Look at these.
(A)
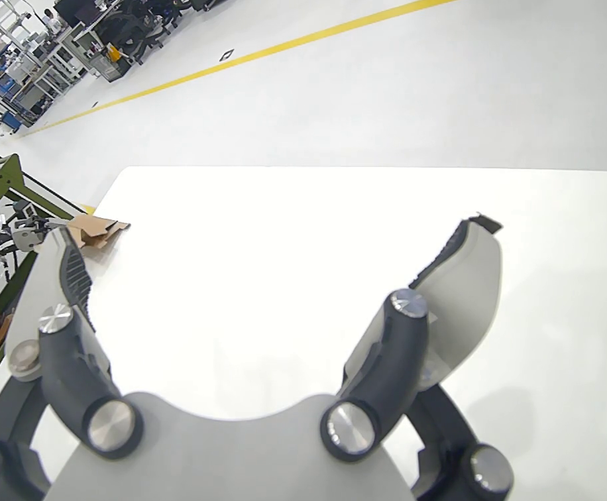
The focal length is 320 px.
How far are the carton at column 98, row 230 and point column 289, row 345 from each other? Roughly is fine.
Around 462 mm
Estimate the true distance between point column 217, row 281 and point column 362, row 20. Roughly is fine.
Around 1644 mm
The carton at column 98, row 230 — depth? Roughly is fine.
Around 560 mm
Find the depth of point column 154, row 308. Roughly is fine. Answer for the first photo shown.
Around 451 mm
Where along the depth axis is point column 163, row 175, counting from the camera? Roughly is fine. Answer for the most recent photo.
Around 608 mm
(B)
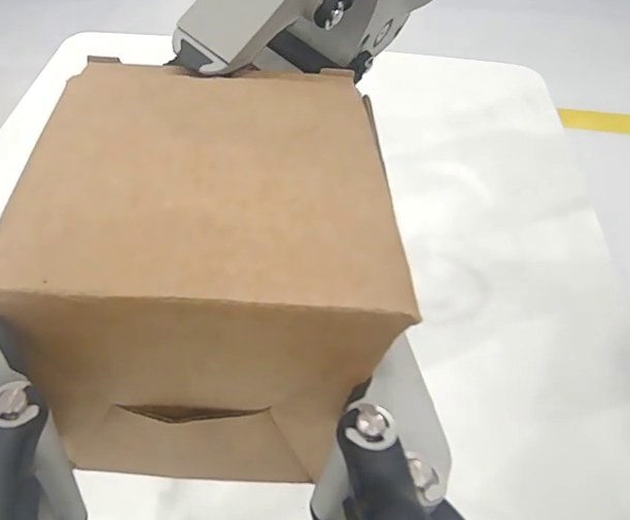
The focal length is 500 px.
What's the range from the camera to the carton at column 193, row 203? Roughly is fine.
Around 97 mm
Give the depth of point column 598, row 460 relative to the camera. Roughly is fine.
Around 350 mm
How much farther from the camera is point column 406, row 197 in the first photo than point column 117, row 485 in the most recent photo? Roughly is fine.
75 mm
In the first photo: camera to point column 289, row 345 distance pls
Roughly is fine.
Around 339 mm
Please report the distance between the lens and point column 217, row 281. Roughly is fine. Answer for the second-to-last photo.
Around 421 mm
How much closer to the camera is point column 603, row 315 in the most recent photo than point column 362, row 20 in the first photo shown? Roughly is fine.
1042 mm
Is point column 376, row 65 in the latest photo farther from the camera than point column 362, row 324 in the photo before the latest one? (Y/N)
Y
